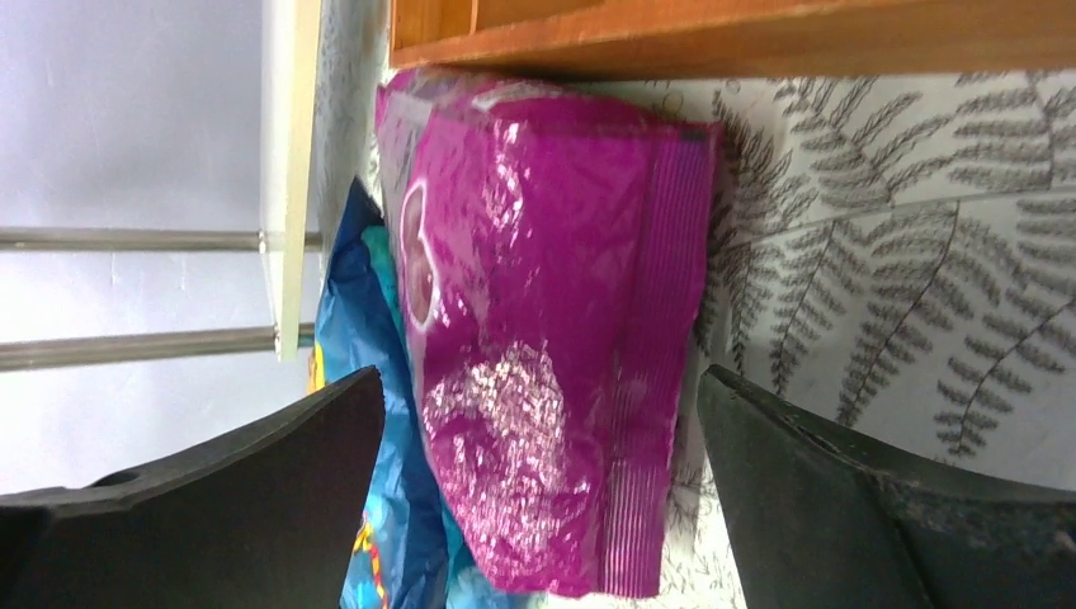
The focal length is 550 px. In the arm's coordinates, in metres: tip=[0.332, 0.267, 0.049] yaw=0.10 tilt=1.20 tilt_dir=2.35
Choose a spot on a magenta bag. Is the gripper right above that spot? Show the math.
Magenta bag: at (547, 184)
Going straight down, the gripper lands at: (540, 378)
Gap right in the picture ≈ 0.033 m
Gap up in the picture ≈ 0.046 m
Picture right, in the arm's axes = (cos(yaw), sin(yaw)) = (cos(0.10), sin(0.10)) = (0.995, 0.100)
Picture up, in the arm's axes = (-sin(yaw), cos(yaw)) = (-0.100, 0.995)
Move = gap right · picture right + gap up · picture up = 0.033 · (0.995, 0.100) + 0.046 · (-0.100, 0.995) = (0.028, 0.049) m
New position = tip + move = (0.332, 0.267) + (0.028, 0.049) = (0.360, 0.316) m
Distance to move = √(0.028² + 0.049²) = 0.056 m
Lined up (within 0.02 m)? 0.056 ≥ 0.02, so no
